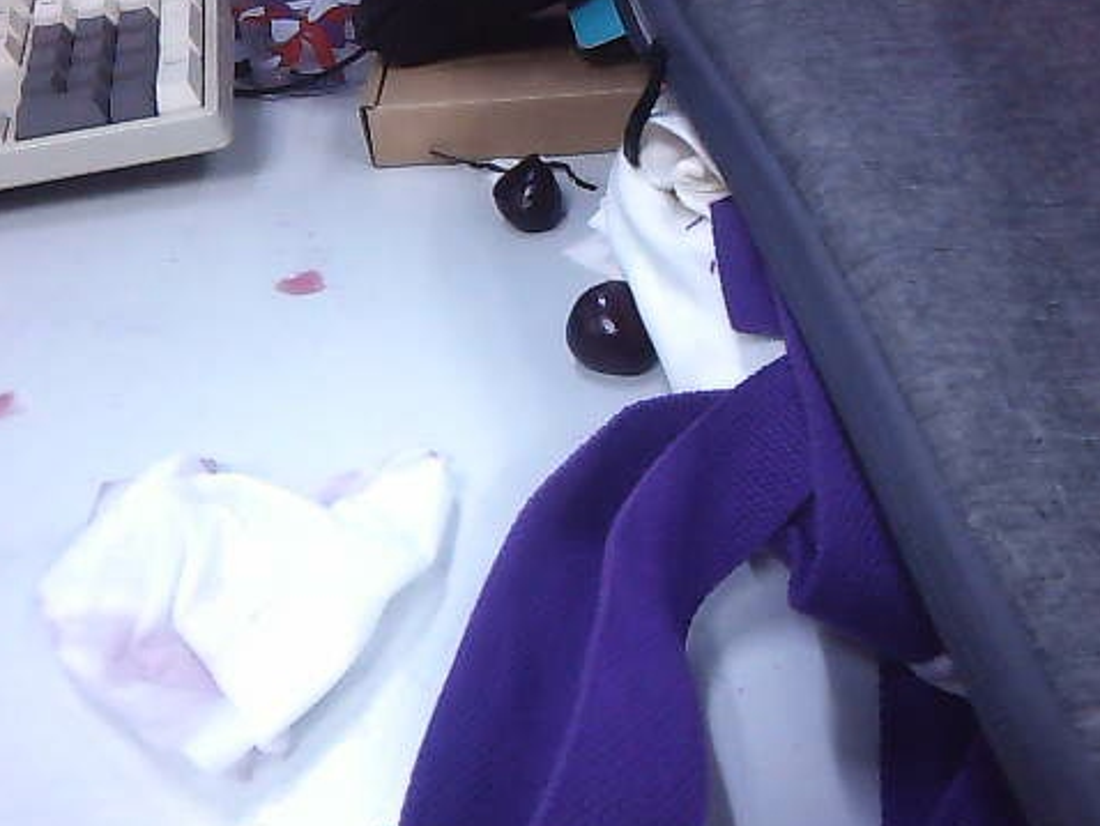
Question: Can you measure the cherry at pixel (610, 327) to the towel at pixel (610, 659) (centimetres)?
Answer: approximately 15.4 centimetres

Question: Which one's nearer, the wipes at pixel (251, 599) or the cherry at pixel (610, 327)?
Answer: the wipes

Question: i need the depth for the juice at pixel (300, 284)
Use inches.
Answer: approximately 15.6 inches

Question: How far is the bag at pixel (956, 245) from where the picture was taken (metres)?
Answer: approximately 0.226 metres

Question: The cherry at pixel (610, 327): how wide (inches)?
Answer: approximately 1.0 inches

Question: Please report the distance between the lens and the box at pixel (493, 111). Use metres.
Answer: approximately 0.444 metres

